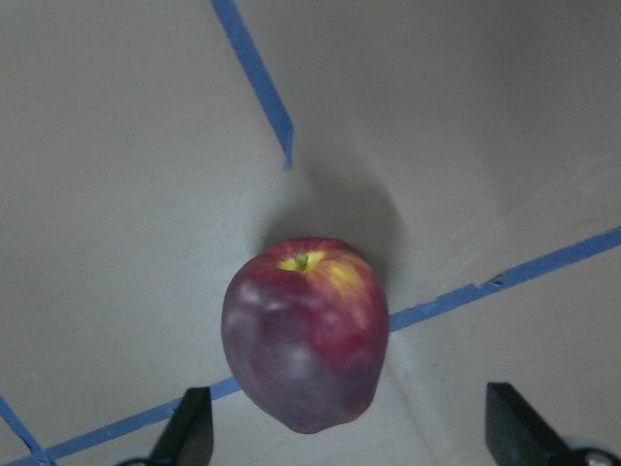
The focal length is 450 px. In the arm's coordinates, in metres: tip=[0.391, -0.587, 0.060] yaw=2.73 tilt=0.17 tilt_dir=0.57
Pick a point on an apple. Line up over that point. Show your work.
Apple: at (305, 313)
Spot straight below the gripper: (347, 374)
Error right in the picture ~ -0.017 m
Error up in the picture ~ 0.023 m
Picture right, in the arm's axes = (cos(yaw), sin(yaw)) = (cos(2.73), sin(2.73)) = (-0.916, 0.400)
Picture up, in the arm's axes = (-sin(yaw), cos(yaw)) = (-0.400, -0.916)
Move = error right * picture right + error up * picture up = -0.017 * (-0.916, 0.400) + 0.023 * (-0.400, -0.916) = (0.006, -0.028) m
Target = tip + move = (0.391, -0.587) + (0.006, -0.028) = (0.397, -0.615) m
Length of the move = sqrt(0.006**2 + (-0.028)**2) = 0.029 m
Lined up to begin with (within 0.02 m)? 0.029 >= 0.02, so no
